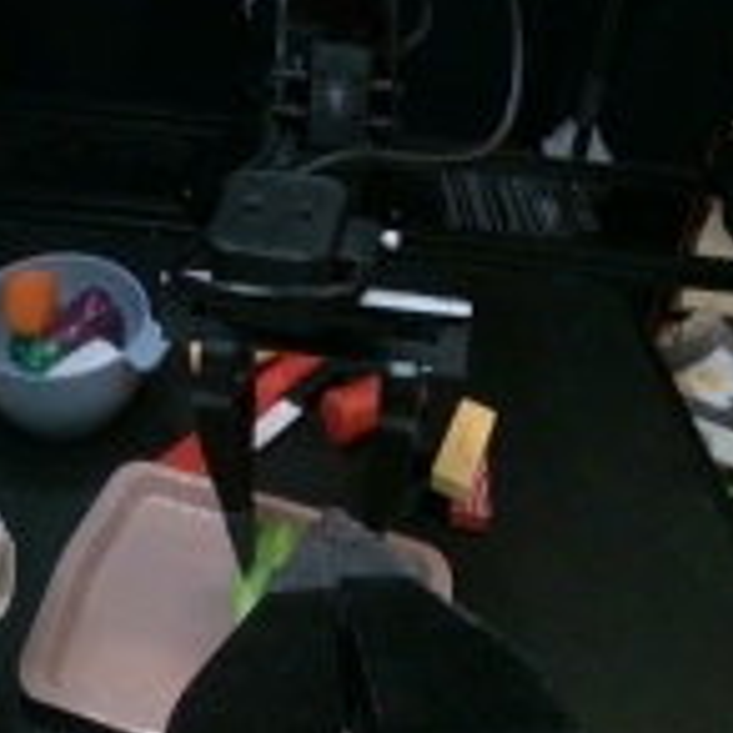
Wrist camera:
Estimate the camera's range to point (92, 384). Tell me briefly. Approximately 0.489 m.
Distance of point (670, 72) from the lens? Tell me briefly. Roughly 0.853 m.
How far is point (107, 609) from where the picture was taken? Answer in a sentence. It's roughly 0.422 m from the lens.
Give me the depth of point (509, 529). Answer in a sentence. That's 0.512 m.
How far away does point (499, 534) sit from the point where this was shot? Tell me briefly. Somewhere near 0.507 m.
